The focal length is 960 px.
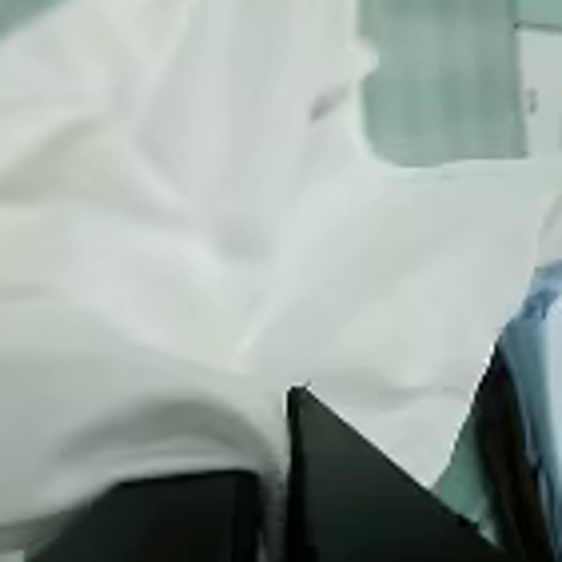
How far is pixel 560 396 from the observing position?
0.726 metres

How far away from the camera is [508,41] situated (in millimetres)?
787

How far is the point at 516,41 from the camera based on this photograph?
0.805 metres

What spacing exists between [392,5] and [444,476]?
0.323 m

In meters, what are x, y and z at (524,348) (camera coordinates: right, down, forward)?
(0.180, 0.050, 0.710)

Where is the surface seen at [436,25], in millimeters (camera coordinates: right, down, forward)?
(111, -182, 680)

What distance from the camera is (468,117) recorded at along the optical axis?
2.352 ft

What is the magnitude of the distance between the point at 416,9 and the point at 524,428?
12.58 inches

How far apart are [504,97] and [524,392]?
0.240 meters

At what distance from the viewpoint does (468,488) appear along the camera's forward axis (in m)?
0.700

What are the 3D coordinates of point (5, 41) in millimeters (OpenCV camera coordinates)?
(-102, -89, 356)

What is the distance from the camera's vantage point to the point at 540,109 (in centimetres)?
84.3

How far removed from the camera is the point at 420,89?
2.153ft

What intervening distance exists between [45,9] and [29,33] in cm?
1.4

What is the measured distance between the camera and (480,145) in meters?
0.731

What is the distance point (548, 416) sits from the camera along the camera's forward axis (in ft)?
2.350
